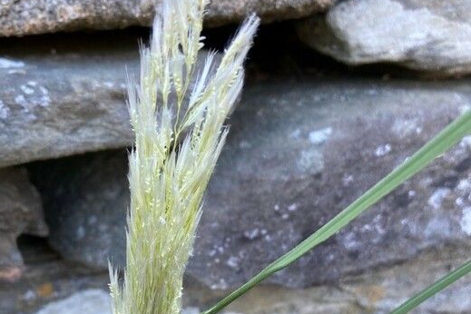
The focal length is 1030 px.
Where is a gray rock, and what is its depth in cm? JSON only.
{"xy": [86, 206], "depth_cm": 58.9}
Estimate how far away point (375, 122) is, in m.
0.567
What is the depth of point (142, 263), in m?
0.365
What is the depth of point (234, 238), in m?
0.574
